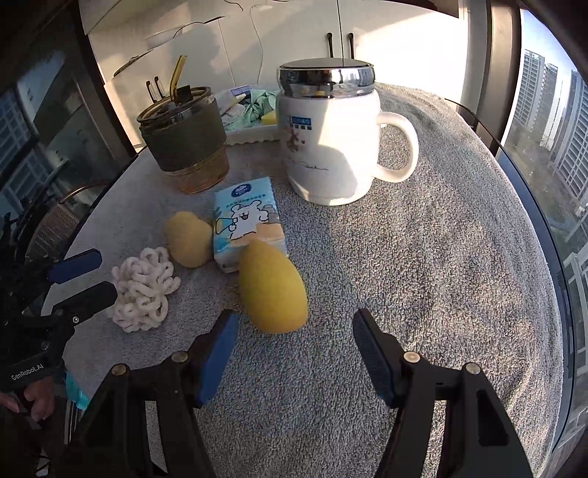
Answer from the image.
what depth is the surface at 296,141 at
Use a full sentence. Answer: Along the camera's viewing axis, the surface at 296,141 is 153 mm out.
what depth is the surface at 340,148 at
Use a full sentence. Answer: Along the camera's viewing axis, the surface at 340,148 is 149 mm out.
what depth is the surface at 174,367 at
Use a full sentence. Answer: Along the camera's viewing axis, the surface at 174,367 is 66 mm out.
